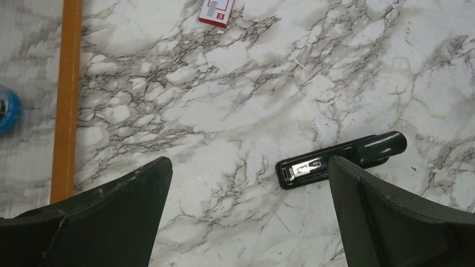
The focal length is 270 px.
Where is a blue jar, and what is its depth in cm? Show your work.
Pixel: (9, 106)
Edge pixels: (9, 89), (9, 130)
Size in the image = 130 - 89 = 41 px
Real size ≈ 4.7 cm
Depth = focal length · real size / size in the image = 270 · 4.7 / 41 = 31.0 cm
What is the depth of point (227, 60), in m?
0.37
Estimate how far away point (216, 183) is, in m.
0.33
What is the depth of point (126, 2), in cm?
37.3
